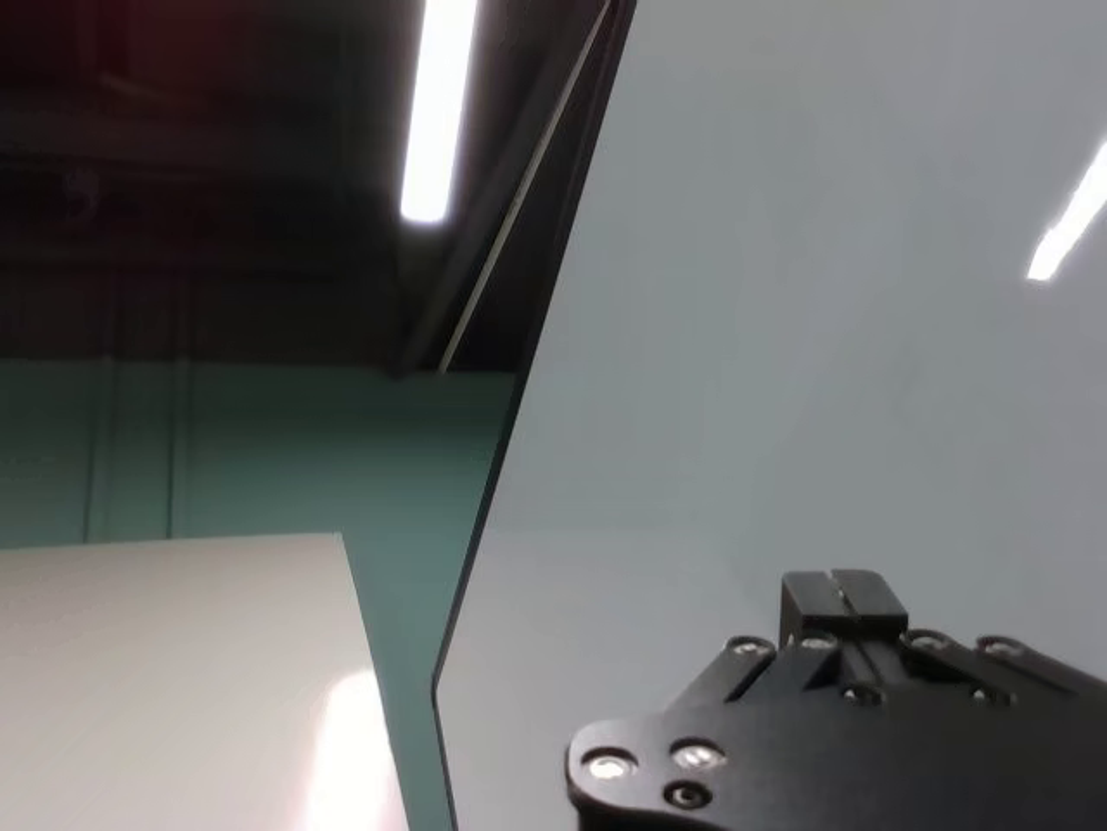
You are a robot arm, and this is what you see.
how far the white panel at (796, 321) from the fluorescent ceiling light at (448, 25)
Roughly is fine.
roughly 1.50 meters
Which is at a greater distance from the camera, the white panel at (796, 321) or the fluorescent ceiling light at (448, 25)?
the fluorescent ceiling light
